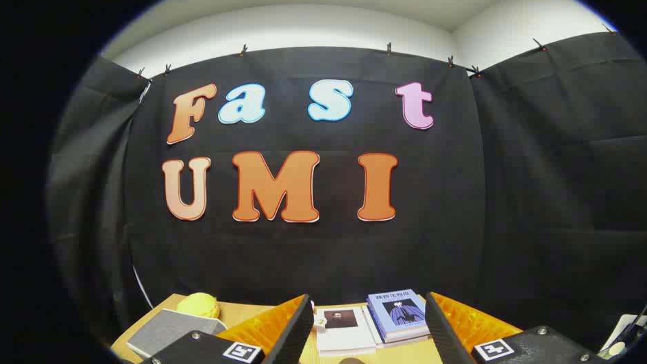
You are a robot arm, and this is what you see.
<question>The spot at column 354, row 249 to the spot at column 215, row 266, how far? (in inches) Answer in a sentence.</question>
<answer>The vector from the spot at column 354, row 249 to the spot at column 215, row 266 has a length of 24.6 in.</answer>
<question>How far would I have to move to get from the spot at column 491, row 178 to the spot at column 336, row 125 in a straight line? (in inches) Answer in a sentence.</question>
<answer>The 3D distance between the spot at column 491, row 178 and the spot at column 336, row 125 comes to 30.2 in.</answer>
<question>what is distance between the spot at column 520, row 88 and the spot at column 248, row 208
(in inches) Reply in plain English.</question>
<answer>Straight-line distance, the spot at column 520, row 88 to the spot at column 248, row 208: 53.7 in.</answer>
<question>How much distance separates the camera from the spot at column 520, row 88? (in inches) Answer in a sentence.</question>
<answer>The z-distance from the camera to the spot at column 520, row 88 is 25.8 in.</answer>
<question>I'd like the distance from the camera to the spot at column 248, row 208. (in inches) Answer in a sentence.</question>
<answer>From the viewpoint of this photo, the spot at column 248, row 208 is 34.3 in away.</answer>
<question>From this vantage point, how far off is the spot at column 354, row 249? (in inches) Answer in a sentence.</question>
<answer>The spot at column 354, row 249 appears at a camera distance of 33.7 in.</answer>
